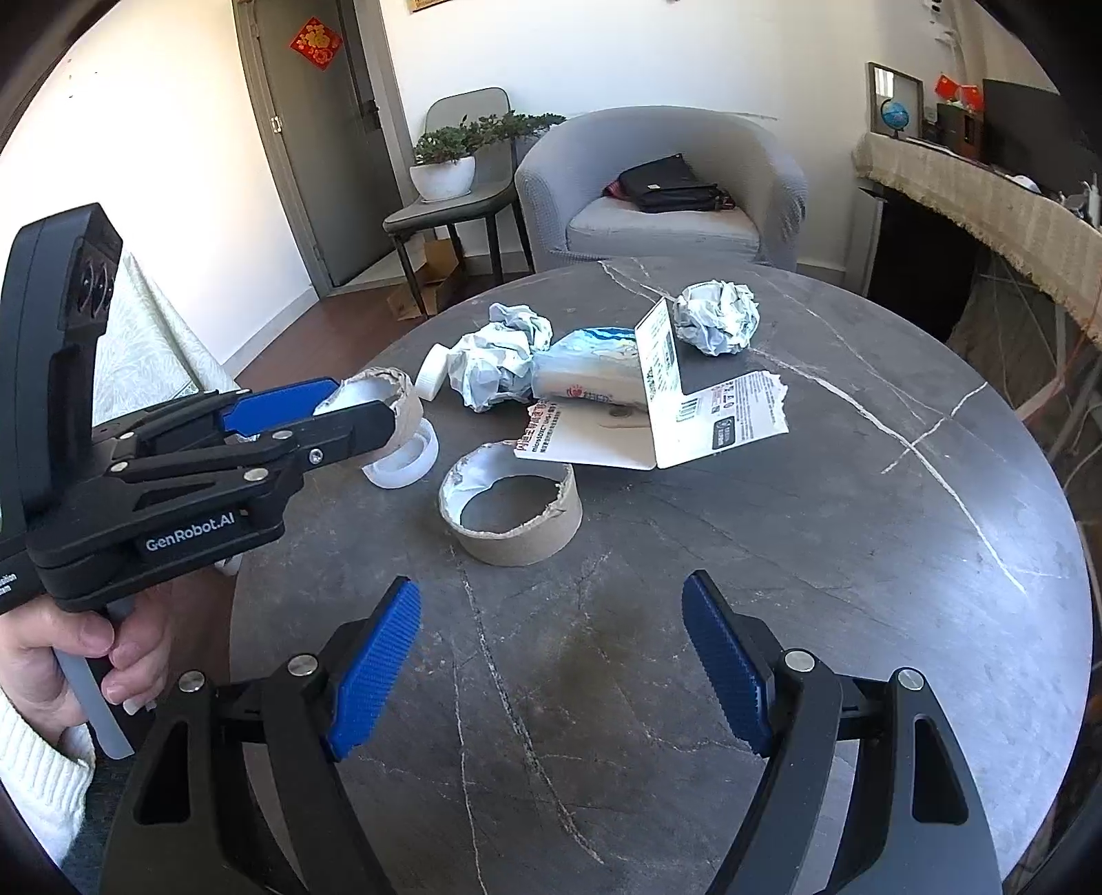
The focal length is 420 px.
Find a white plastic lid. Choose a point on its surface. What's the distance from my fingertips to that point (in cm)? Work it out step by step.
Where the fingertips would meet: pixel (553, 580), depth ≈ 12.9 cm
White plastic lid: pixel (414, 458), depth ≈ 19.7 cm
Forward = object depth − fingertip depth = 19.7 − 12.9 = 6.8 cm
Right of the fingertips ≈ -6.6 cm
Down from the fingertips ≈ -3.9 cm
Total distance = √(forward² + right² + down²) = √(6.8² + (-6.6)² + (-3.9)²) = 10.2 cm
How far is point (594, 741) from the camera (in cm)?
10.6
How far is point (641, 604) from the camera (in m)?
0.13
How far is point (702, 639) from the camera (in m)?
0.10
